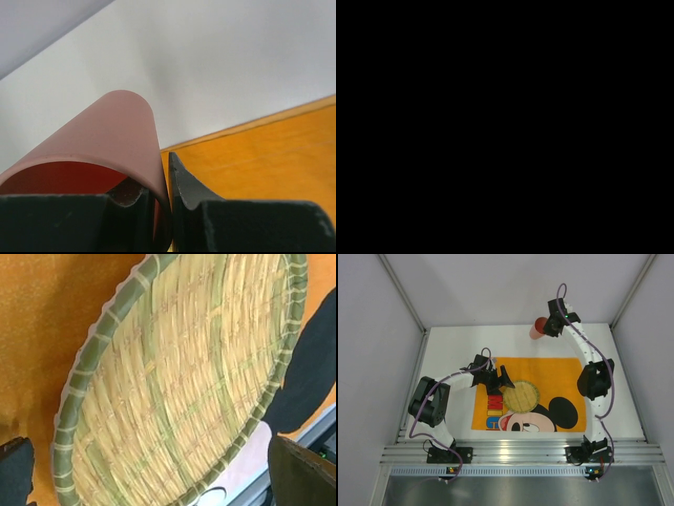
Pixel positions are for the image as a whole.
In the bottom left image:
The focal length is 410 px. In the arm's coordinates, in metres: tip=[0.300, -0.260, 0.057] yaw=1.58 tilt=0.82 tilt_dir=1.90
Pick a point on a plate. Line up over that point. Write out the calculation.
Plate: at (183, 367)
Going straight down, the gripper lands at: (96, 411)
Gap right in the image ~ 0.061 m
Gap up in the image ~ -0.011 m (measured parallel to the ground, though from here the point appears above the landing spot)
Image right, in the arm's axes = (cos(yaw), sin(yaw)) = (cos(1.58), sin(1.58)) = (-0.009, 1.000)
Image up, in the arm's axes = (-sin(yaw), cos(yaw)) = (-1.000, -0.009)
Move = gap right * image right + gap up * image up = 0.061 * (-0.009, 1.000) + (-0.011) * (-1.000, -0.009) = (0.010, 0.061) m
Target = tip + move = (0.300, -0.260) + (0.010, 0.061) = (0.310, -0.199) m
Length of the move = sqrt(0.010**2 + 0.061**2) = 0.062 m
Lined up before moving (within 0.02 m)? 0.062 >= 0.02, so no
